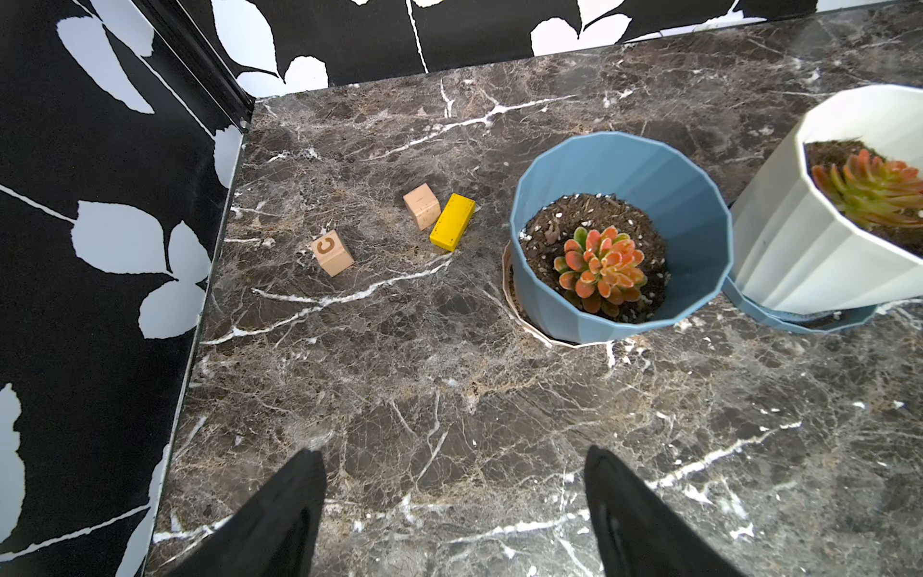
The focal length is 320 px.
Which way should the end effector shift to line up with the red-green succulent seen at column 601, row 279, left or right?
right
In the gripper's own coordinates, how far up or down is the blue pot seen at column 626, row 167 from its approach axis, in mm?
up 48mm
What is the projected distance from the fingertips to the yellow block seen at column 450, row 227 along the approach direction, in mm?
275mm
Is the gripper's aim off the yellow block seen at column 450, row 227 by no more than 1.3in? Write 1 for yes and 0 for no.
1
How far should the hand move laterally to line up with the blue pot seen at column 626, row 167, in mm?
right 135mm
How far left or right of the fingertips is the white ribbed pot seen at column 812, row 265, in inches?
right 9.9in
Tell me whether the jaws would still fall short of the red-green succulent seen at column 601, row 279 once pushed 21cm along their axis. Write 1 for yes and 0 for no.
0
